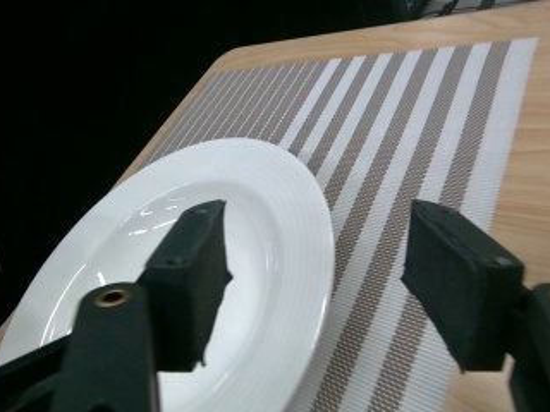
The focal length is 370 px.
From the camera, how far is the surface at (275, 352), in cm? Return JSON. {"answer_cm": 14.4}
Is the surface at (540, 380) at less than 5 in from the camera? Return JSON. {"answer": true}
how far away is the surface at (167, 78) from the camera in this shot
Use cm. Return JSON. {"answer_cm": 109.0}
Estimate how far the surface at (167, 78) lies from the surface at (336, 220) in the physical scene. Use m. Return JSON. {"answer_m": 1.017}
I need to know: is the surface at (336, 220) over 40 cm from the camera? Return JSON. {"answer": false}
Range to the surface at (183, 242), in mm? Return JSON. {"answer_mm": 80}
